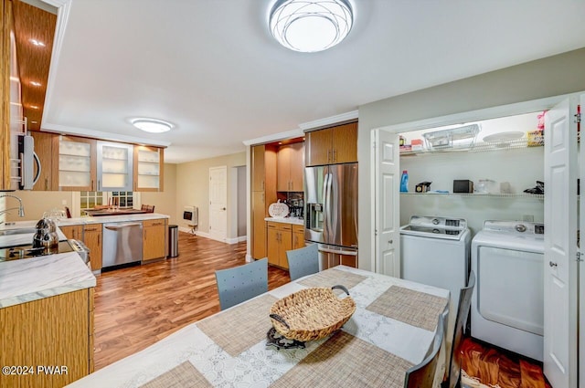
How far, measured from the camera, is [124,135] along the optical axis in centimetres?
426

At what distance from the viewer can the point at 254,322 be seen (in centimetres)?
117

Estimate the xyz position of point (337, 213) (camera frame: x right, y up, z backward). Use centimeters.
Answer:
(60, -25, -319)

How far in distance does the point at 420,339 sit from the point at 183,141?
4.94 meters

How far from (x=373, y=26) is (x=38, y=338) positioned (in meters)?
2.55

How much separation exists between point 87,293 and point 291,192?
3.55 meters

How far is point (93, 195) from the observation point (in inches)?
241

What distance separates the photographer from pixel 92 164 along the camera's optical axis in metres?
4.11

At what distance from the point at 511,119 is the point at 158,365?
150 inches

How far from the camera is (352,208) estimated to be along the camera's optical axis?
120 inches

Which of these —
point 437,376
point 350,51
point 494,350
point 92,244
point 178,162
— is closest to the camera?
point 437,376

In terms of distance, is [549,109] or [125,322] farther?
[125,322]

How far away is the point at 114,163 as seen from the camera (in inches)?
173

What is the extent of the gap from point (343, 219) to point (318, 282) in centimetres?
151

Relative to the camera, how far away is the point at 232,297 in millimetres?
1534

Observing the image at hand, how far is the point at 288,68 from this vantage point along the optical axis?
75.9 inches

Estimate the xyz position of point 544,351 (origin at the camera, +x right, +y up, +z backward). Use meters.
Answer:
(1.91, -1.20, -1.82)

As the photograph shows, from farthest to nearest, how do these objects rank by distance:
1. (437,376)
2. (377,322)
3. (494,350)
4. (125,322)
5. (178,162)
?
(178,162)
(125,322)
(494,350)
(377,322)
(437,376)

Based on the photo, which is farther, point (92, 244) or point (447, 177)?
point (92, 244)

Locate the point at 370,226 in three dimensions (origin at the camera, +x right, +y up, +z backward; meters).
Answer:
(0.89, -0.38, -2.74)

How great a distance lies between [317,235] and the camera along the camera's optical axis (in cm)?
346

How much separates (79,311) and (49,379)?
0.34 m

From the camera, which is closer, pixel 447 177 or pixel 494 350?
pixel 494 350
